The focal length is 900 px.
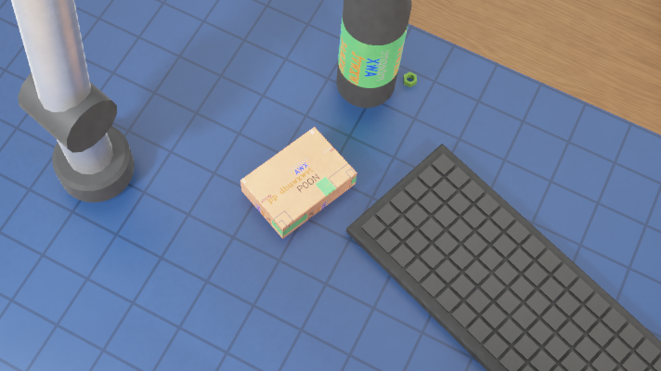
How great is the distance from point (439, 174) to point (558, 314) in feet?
0.551

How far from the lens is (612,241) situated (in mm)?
860

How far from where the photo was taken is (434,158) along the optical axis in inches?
34.33

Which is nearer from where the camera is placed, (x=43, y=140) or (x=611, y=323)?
(x=611, y=323)

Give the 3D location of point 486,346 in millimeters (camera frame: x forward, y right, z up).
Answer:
(797, 137, -141)

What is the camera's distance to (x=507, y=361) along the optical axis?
0.792 m

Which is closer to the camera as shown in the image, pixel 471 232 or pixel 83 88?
pixel 83 88

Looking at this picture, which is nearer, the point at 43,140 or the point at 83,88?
the point at 83,88

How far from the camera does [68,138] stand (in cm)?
72.5

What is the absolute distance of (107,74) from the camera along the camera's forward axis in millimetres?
910

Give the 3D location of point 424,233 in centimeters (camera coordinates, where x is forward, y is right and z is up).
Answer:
(83.7, 8.7, -4.4)

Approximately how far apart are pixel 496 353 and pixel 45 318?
40.1 centimetres

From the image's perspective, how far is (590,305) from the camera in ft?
2.676

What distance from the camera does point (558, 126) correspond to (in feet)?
2.977

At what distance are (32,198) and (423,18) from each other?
4.144ft

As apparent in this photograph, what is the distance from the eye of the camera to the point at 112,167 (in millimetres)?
831

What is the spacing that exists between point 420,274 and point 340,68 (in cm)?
21.4

